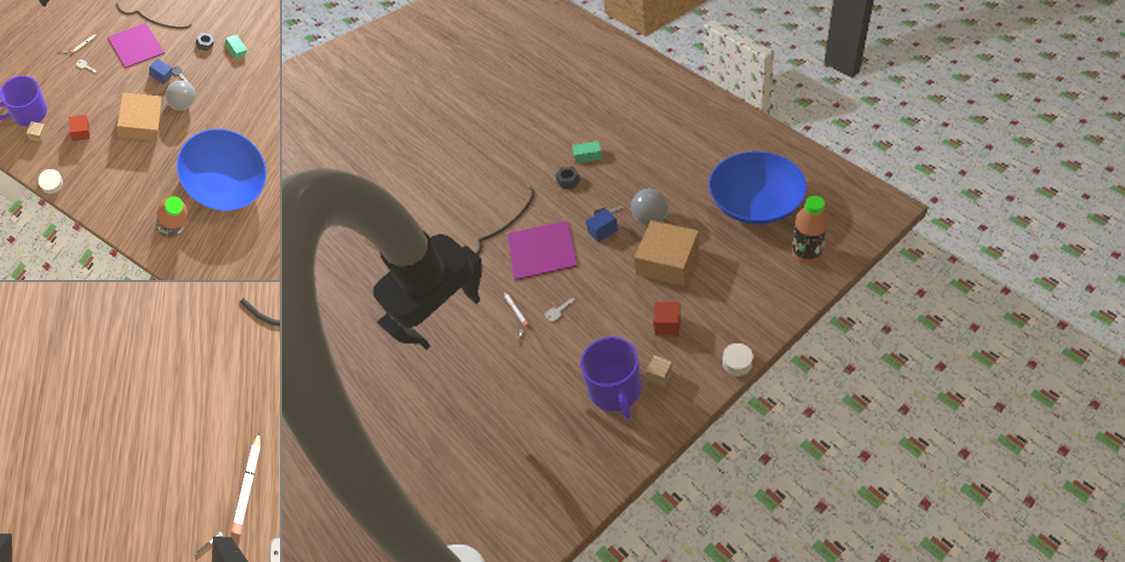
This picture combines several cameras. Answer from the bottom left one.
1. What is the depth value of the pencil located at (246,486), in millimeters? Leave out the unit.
268
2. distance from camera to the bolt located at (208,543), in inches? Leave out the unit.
10.4
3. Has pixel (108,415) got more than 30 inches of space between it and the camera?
no
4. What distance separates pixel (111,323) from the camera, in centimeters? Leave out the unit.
27.9
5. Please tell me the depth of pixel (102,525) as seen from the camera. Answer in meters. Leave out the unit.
0.261
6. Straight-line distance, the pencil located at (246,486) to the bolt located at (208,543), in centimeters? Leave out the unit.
5.5
